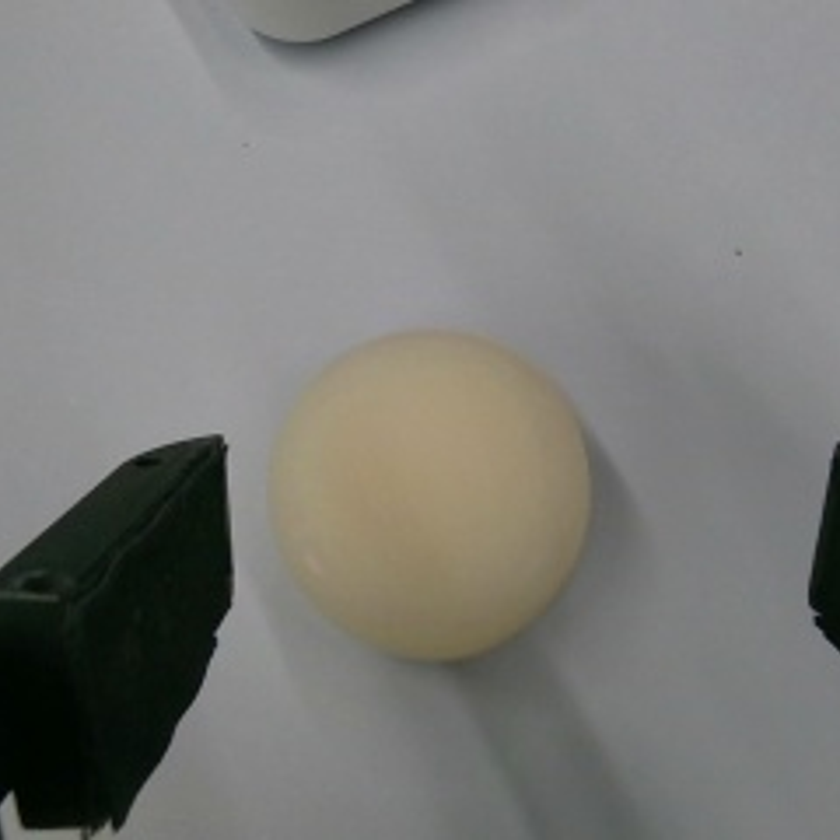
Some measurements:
how wide is the cream round soap ball at pixel (428, 488), more than 4 cm?
=> Yes
Give me the depth of the cream round soap ball at pixel (428, 488). Give it in centimeters. Digits only.
=> 14.8
